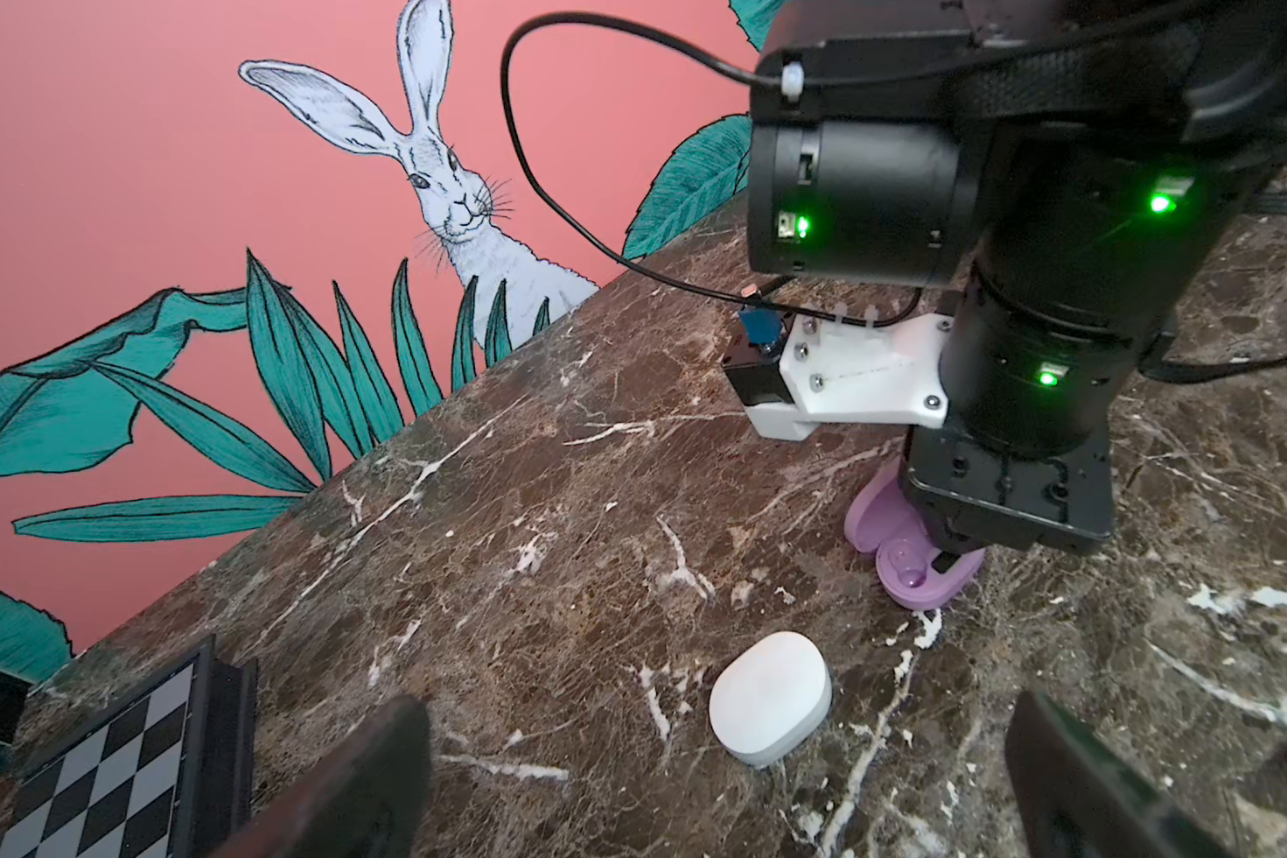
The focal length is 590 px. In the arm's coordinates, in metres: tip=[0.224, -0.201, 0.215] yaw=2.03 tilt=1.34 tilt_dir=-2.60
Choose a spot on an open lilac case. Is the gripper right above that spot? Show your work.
Open lilac case: at (943, 594)
Where the gripper would land: below the picture
Offset right in the picture ≈ 0.060 m
Offset up in the picture ≈ 0.117 m
Picture right, in the arm's axes = (cos(yaw), sin(yaw)) = (cos(2.03), sin(2.03)) = (-0.443, 0.896)
Picture up, in the arm's axes = (-sin(yaw), cos(yaw)) = (-0.896, -0.443)
Move = offset right × picture right + offset up × picture up = 0.060 × (-0.443, 0.896) + 0.117 × (-0.896, -0.443) = (-0.131, 0.002) m
Goal = tip + move = (0.224, -0.201) + (-0.131, 0.002) = (0.093, -0.199) m
Distance to move = √((-0.131)² + 0.002²) = 0.131 m
Lined up (within 0.02 m)? 0.131 ≥ 0.02, so no
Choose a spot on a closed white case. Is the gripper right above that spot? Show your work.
Closed white case: at (768, 710)
Where the gripper would land: below the picture
Offset right in the picture ≈ -0.029 m
Offset up in the picture ≈ 0.076 m
Picture right, in the arm's axes = (cos(yaw), sin(yaw)) = (cos(2.03), sin(2.03)) = (-0.443, 0.896)
Picture up, in the arm's axes = (-sin(yaw), cos(yaw)) = (-0.896, -0.443)
Move = offset right × picture right + offset up × picture up = -0.029 × (-0.443, 0.896) + 0.076 × (-0.896, -0.443) = (-0.055, -0.060) m
Goal = tip + move = (0.224, -0.201) + (-0.055, -0.060) = (0.169, -0.261) m
Distance to move = √((-0.055)² + (-0.060)²) = 0.081 m
Lined up (within 0.02 m)? 0.081 ≥ 0.02, so no
